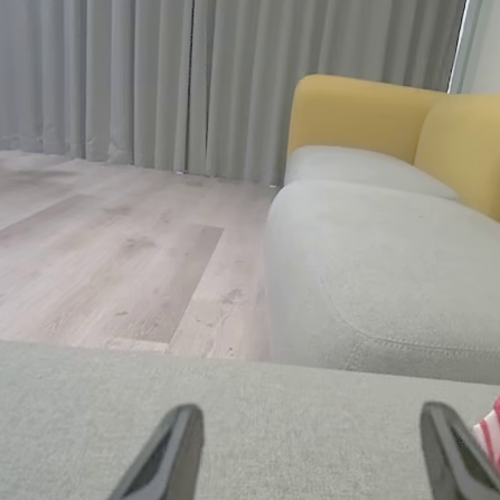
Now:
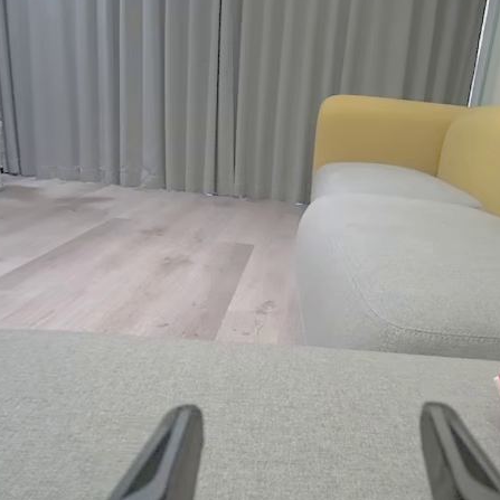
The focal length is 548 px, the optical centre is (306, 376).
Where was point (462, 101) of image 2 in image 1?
[442, 86]
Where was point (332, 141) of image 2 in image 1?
[308, 123]
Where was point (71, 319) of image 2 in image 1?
[21, 304]
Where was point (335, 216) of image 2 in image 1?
[305, 205]
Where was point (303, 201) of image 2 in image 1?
[276, 184]
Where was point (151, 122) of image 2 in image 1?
[120, 94]
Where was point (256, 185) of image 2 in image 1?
[229, 164]
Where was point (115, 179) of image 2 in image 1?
[81, 153]
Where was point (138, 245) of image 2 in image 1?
[100, 225]
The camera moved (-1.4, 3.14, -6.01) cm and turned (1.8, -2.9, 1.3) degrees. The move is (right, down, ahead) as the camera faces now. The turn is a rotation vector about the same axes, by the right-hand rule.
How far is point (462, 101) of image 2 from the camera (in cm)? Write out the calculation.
Match in image 1: (442, 86)
Lens distortion: small
Without the rotation = (442, 86) rotated by (-1.8, 2.9, -1.3) degrees = (463, 101)
Disparity in x = 463 − 462 = 1 px, too small to triangulate
Depth ≈ 341.9 cm
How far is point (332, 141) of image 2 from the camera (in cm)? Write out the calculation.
Match in image 1: (308, 123)
Lens distortion: small
Without the rotation = (308, 123) rotated by (-1.8, 2.9, -1.3) degrees = (330, 143)
Disparity in x = 330 − 332 = -2 px, too small to triangulate
Depth ≈ 279.3 cm
